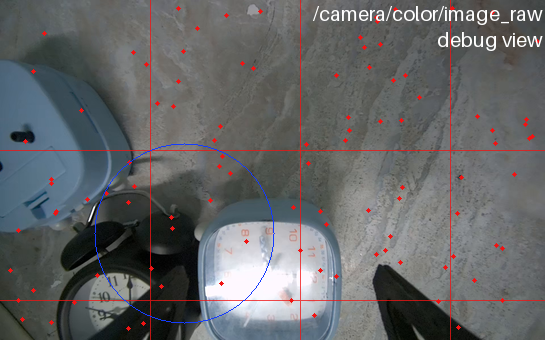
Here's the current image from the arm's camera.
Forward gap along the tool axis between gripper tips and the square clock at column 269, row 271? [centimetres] around 2 cm
